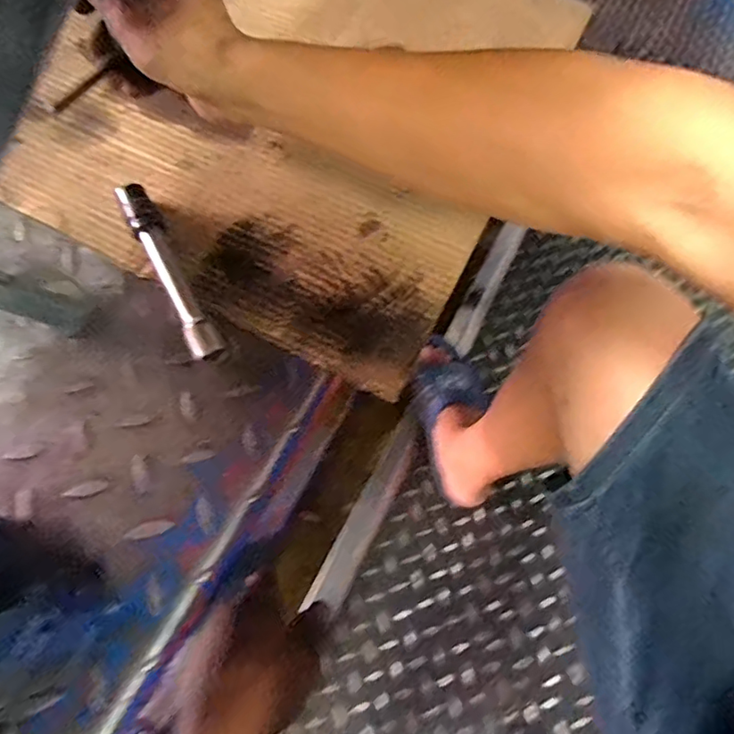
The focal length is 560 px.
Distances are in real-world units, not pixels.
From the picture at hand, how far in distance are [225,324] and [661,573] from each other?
1.197ft

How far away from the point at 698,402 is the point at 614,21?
1.354m

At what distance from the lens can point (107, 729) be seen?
0.949 ft

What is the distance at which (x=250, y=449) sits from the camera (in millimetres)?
340

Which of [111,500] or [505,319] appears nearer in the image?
[111,500]

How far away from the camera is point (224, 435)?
34.3cm

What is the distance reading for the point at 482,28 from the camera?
48.5 cm

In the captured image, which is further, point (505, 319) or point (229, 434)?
point (505, 319)

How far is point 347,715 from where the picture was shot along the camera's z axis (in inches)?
31.84

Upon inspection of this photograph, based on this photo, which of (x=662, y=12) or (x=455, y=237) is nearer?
(x=455, y=237)

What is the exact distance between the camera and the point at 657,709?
16.45 inches

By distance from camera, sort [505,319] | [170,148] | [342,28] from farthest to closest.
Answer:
1. [505,319]
2. [342,28]
3. [170,148]

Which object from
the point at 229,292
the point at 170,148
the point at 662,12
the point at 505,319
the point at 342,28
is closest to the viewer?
the point at 229,292

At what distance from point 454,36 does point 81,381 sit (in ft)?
1.359

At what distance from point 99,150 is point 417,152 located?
0.875ft

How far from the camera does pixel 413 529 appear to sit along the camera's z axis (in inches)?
35.39

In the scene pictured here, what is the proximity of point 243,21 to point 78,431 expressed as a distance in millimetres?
371

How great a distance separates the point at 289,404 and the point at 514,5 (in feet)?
1.395

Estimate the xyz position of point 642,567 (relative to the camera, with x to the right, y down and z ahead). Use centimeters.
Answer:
(20.6, 15.0, 44.3)

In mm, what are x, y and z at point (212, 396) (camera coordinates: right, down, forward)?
(-98, 18, 352)

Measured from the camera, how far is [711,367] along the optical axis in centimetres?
42.0

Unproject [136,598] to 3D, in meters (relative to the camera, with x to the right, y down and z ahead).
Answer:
(-0.125, 0.124, 0.304)

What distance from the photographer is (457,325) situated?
105.7 centimetres
